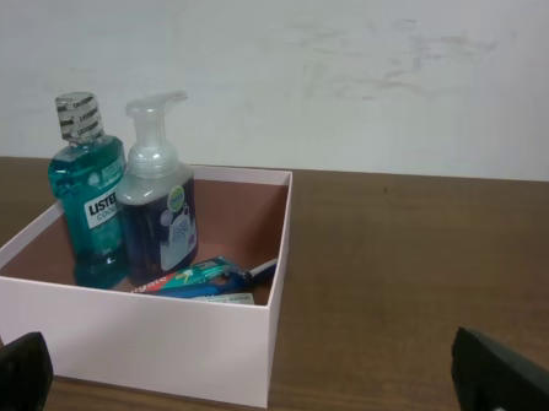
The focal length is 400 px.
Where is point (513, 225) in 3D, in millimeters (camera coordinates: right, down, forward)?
(286, 24, 500)

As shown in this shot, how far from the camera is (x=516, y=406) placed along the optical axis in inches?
2.99

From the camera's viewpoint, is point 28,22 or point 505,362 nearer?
point 505,362

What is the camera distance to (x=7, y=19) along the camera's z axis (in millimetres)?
553

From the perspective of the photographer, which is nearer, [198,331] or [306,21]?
[198,331]

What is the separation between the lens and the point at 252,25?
0.543 metres

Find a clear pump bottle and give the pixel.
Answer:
(159,210)

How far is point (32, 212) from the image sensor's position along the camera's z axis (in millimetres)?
481

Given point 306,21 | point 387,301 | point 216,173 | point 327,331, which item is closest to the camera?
point 327,331

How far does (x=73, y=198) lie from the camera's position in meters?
0.308

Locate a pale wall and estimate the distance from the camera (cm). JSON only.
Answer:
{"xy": [343, 63], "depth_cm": 55.8}

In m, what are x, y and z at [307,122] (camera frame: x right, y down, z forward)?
(0.048, -0.124, 0.600)

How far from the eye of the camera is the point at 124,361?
0.261 meters

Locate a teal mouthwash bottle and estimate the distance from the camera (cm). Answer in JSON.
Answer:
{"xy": [91, 198], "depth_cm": 31.6}

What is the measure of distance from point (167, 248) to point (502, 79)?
0.490 m

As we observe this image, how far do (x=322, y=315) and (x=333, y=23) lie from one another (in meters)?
0.386

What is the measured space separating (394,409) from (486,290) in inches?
6.89

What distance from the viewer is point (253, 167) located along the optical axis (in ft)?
2.106

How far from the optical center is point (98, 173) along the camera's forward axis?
31.5cm

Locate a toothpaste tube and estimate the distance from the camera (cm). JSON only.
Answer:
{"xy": [202, 280], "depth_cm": 36.4}

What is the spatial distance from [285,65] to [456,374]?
0.526m
